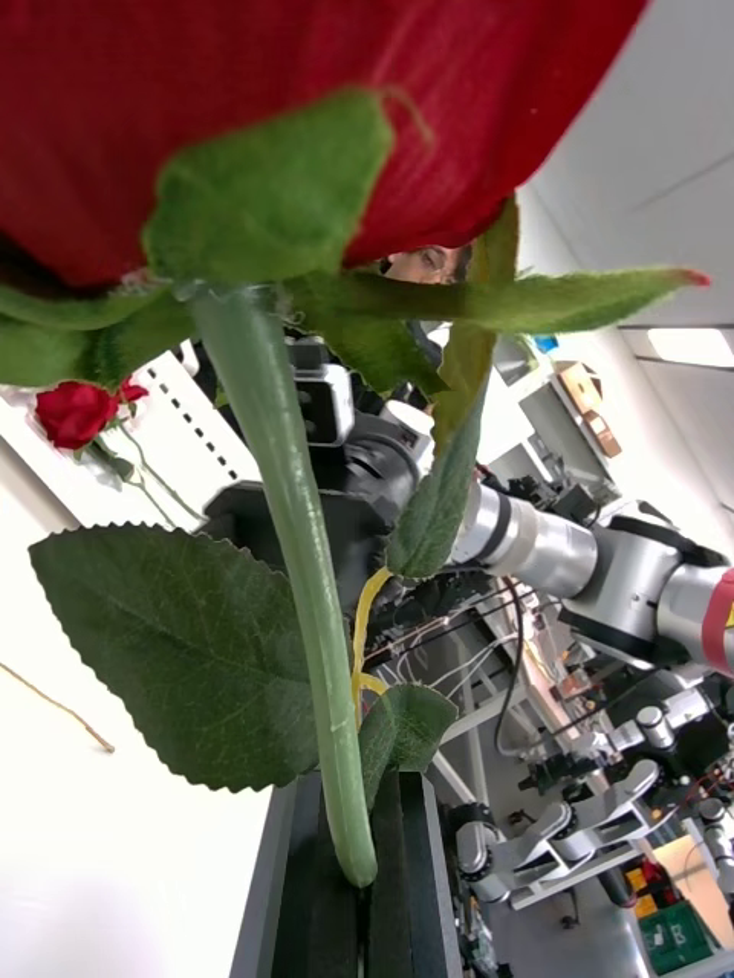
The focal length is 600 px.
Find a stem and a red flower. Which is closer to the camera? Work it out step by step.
Stem: pixel (107, 749), depth ≈ 49.4 cm
Red flower: pixel (69, 413), depth ≈ 64.1 cm
Depths: 49.4 < 64.1
Closer: stem
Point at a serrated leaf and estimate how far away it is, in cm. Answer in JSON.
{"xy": [243, 647], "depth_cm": 10.7}
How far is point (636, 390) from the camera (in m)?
4.798
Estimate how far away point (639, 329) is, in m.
4.566
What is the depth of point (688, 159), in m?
3.144
